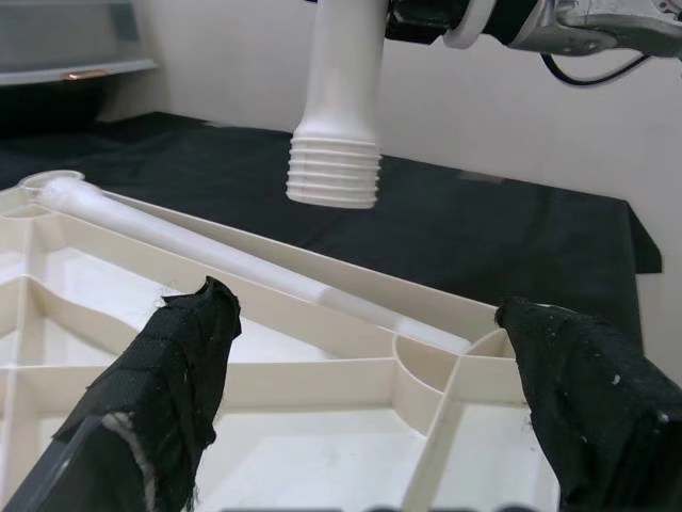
What's the z-distance of point [577, 40] from the camera?
Measured from the camera, point [577, 40] is 22.9 centimetres away.
What's the camera's distance to point [117, 366]?
The depth at point [117, 366] is 6.7 centimetres.
how far point [151, 328] from point [116, 415]
Straight-line distance, point [151, 328] to point [116, 415]: 2.0 centimetres.
Find the distance between point [151, 328] and the camera.
Seen from the camera, point [151, 328] lies at a depth of 7.5 centimetres.
Is point [116, 415] more than 3 centimetres from where the picture was taken?
Yes.
So how far away from us is point [515, 268] in this picture?
The range from the camera to point [515, 268] is 37.7 centimetres.
